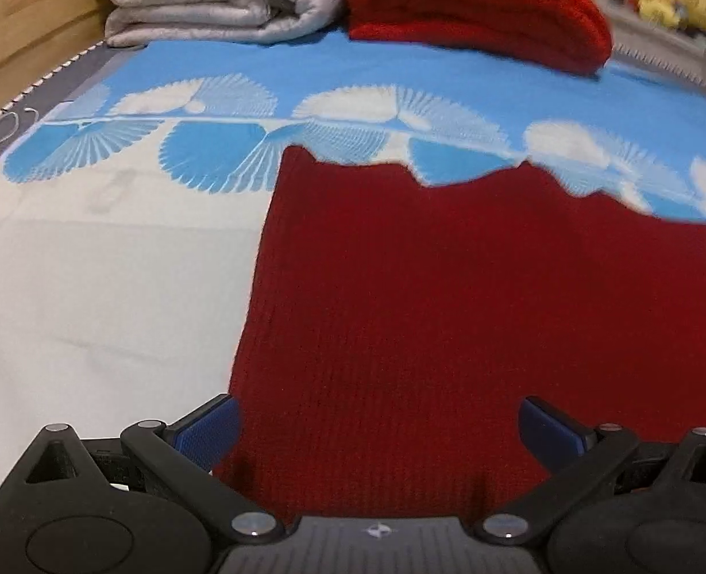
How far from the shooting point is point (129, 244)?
1.157 ft

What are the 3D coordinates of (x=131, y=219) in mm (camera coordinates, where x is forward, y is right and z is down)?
(375, -212, -65)

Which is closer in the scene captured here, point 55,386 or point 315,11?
point 55,386

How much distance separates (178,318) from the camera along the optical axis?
30.2 centimetres

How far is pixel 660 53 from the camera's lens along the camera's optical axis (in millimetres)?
1074

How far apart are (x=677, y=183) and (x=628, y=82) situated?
515 millimetres

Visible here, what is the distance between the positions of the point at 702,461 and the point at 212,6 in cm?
97.4

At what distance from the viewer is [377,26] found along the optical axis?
2.508 feet

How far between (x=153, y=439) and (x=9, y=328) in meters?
0.318

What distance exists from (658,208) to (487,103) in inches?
11.80

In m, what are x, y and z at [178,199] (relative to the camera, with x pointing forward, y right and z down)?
(0.396, -0.171, -0.085)

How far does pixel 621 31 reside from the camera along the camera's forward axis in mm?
1065

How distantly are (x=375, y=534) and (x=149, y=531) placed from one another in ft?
0.118

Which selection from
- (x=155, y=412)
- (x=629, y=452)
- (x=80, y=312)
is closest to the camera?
(x=629, y=452)

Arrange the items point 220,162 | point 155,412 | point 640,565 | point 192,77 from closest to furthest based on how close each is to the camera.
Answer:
1. point 640,565
2. point 155,412
3. point 220,162
4. point 192,77

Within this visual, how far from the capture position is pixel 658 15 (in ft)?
3.243

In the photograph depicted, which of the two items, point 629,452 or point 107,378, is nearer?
point 629,452

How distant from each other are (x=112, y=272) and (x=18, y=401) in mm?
137

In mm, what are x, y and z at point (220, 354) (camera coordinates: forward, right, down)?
(283, -90, 45)

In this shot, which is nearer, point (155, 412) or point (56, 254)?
point (155, 412)

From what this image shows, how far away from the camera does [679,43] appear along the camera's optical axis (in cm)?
102.4

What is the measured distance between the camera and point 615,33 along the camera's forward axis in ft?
3.524

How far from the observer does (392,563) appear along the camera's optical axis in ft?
0.171
